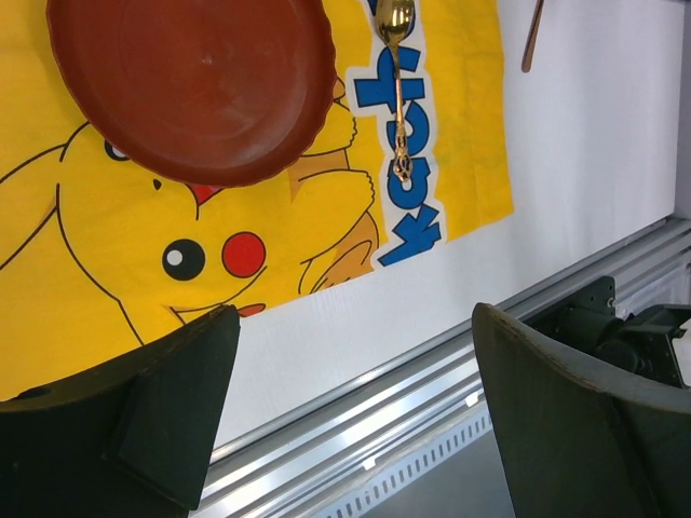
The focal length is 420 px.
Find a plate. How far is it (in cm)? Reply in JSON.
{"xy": [195, 87], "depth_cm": 28.2}
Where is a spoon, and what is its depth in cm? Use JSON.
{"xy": [398, 87], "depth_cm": 35.6}
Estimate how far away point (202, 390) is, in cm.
11.5
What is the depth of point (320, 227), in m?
0.348
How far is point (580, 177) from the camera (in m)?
0.500
